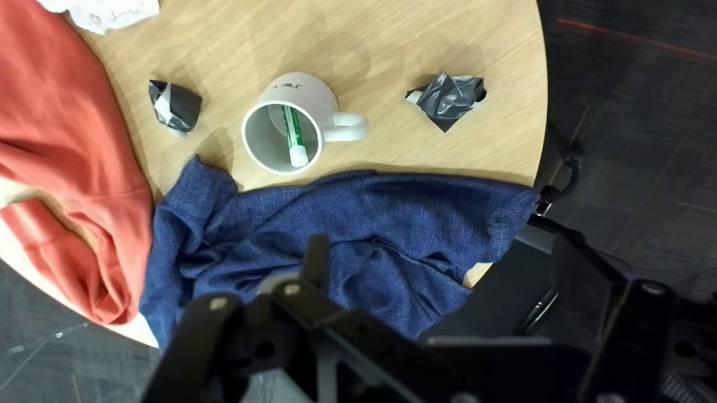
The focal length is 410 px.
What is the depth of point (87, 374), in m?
2.115
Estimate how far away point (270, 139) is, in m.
0.510
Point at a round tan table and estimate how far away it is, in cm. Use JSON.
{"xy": [359, 45], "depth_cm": 49.0}
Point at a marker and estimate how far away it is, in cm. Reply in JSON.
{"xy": [293, 134], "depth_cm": 46.8}
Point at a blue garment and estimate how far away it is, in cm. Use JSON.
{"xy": [364, 223], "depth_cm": 59.4}
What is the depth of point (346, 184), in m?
0.570
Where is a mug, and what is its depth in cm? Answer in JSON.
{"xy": [312, 92], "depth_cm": 46.9}
